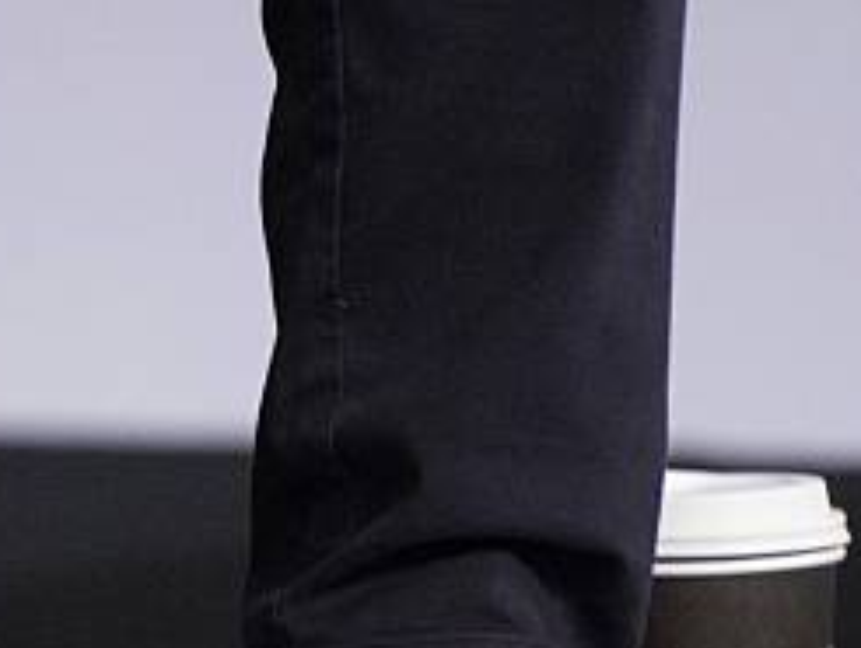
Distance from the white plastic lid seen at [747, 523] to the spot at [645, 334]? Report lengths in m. 0.16
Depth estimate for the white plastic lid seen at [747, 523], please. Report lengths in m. 2.29
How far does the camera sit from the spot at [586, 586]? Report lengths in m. 2.16
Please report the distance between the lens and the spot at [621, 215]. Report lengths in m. 2.14
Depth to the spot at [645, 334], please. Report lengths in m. 2.16
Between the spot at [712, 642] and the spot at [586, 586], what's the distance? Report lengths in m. 0.15
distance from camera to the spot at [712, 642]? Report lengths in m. 2.30
